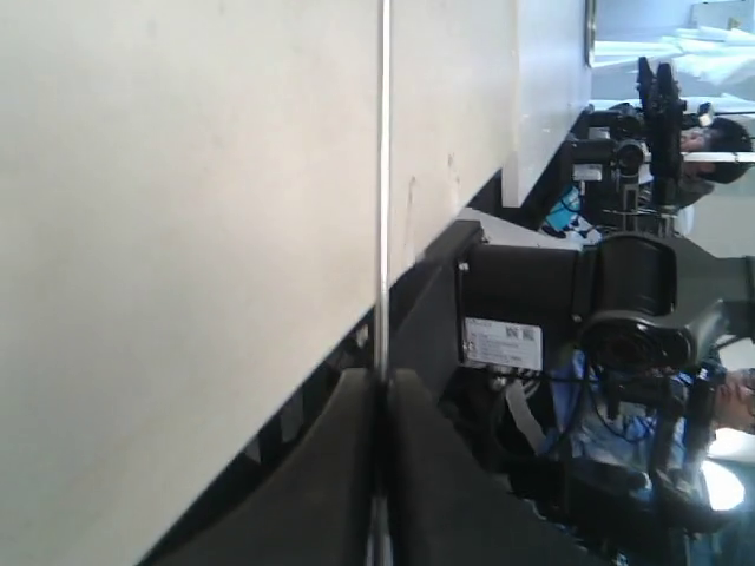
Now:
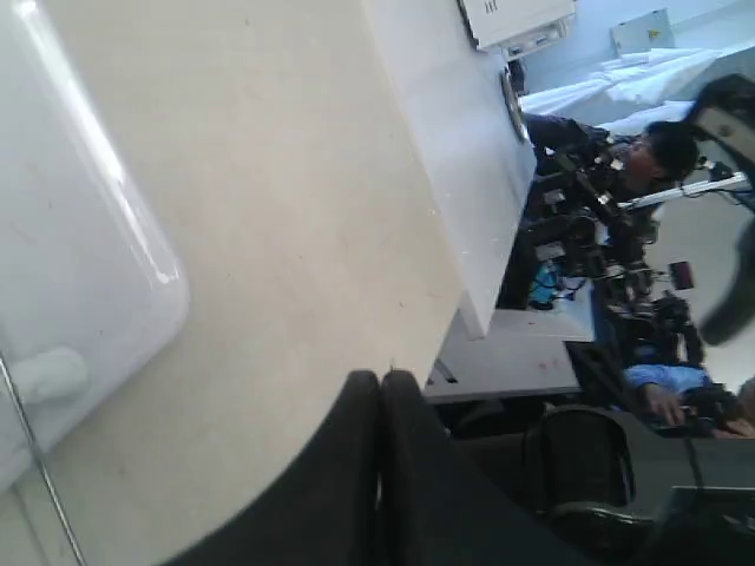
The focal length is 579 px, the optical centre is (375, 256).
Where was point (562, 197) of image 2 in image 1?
[606, 136]
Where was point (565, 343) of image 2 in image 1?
hidden
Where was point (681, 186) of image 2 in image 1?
[734, 153]
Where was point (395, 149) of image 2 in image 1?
out of view
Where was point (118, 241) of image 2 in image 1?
out of view
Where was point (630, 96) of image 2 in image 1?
[695, 71]
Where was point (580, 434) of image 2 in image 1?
[641, 257]
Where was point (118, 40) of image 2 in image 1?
out of view
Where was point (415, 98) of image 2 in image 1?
out of view
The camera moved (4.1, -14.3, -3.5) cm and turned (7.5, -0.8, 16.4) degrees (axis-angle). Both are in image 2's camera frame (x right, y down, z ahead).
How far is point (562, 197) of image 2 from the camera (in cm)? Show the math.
Match in image 1: (606, 136)
Lens distortion: small
With the camera's turn undone = (606, 136) rotated by (-7.5, 0.8, -16.4) degrees = (577, 152)
Parallax in y = 152 - 197 = -45 px
Pixels from centre = 152 - 256 = -104 px
Depth = (focal length * move down - pixels from centre * move ahead) / parallax = (579 * (-14.3) - (-104) * (-3.5)) / (-45) = (-8279.7 - 364) / (-45) = -8643.7 / (-45) = 192.1 cm
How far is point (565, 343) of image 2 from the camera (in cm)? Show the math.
Match in image 1: hidden, so can't triangulate
Depth ~ 161.8 cm
